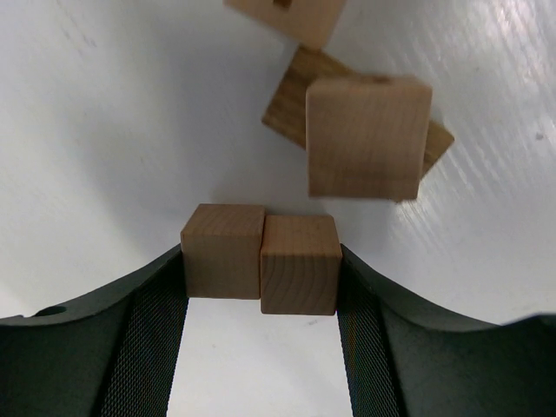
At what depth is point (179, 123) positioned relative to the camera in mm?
139

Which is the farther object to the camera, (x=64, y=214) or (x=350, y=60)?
(x=64, y=214)

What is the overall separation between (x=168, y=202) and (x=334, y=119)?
0.327 ft

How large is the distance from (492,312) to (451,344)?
133 mm

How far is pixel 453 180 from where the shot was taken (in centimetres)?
12.9

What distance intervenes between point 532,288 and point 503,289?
0.036 ft

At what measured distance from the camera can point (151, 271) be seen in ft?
0.358

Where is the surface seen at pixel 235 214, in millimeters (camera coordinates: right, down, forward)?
(-17, 1, 138)

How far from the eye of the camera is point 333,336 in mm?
180

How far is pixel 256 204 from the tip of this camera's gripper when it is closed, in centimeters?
2.1

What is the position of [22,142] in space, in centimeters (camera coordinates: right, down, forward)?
(-12.0, -3.2, 15.8)

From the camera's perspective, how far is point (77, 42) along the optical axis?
131 mm

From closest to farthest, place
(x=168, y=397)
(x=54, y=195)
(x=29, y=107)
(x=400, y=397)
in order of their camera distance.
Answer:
(x=400, y=397), (x=168, y=397), (x=29, y=107), (x=54, y=195)

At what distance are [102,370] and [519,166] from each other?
14.4 centimetres

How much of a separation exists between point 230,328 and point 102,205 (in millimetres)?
95

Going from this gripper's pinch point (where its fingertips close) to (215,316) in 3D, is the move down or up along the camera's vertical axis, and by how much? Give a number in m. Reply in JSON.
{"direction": "down", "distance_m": 0.042}

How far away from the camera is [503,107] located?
11.4 cm

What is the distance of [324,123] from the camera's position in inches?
3.44

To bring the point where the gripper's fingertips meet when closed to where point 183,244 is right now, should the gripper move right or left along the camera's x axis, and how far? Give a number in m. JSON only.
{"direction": "left", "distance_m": 0.028}

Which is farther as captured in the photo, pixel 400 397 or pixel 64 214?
pixel 64 214

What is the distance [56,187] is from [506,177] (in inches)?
7.84

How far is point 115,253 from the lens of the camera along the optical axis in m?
0.181

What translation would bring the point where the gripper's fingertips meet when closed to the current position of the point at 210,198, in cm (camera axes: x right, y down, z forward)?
(-2.4, -2.3, 0.4)

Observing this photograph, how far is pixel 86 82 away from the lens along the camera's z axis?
138mm

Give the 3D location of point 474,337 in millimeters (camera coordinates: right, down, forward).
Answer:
(25, 16, 42)

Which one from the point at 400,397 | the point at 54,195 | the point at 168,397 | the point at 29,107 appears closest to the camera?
the point at 400,397

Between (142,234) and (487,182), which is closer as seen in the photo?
(487,182)
